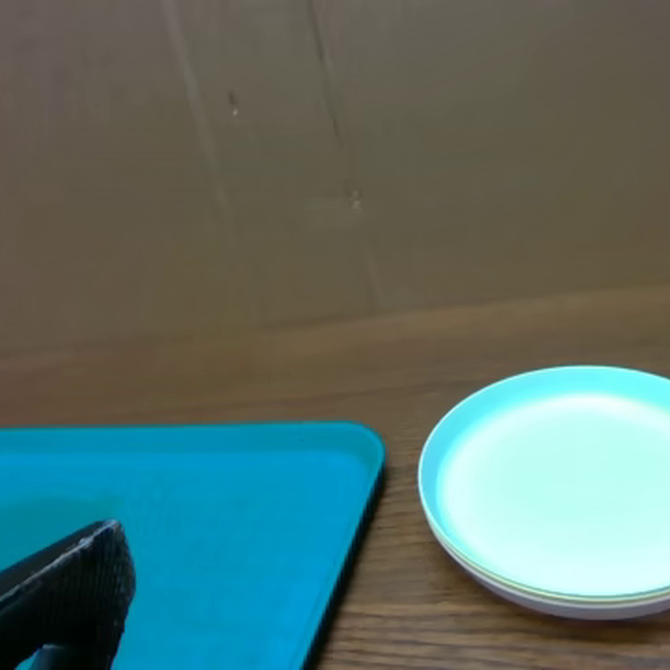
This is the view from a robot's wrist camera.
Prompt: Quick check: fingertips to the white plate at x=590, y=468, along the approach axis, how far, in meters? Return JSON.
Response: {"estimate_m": 0.223}

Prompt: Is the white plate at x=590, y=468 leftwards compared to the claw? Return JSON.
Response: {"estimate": false}

